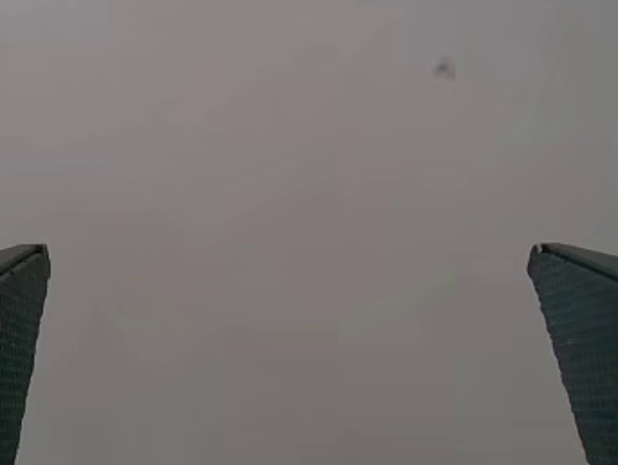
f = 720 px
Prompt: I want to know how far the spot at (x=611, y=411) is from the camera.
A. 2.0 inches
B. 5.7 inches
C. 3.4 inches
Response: C. 3.4 inches

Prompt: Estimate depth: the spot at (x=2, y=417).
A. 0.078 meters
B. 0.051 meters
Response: A. 0.078 meters

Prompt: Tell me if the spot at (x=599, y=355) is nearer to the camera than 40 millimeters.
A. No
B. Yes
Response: A. No

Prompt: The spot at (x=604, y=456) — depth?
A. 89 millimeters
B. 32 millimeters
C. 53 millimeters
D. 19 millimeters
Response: A. 89 millimeters

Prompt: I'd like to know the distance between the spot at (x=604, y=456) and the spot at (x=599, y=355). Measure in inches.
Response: 0.5 inches.

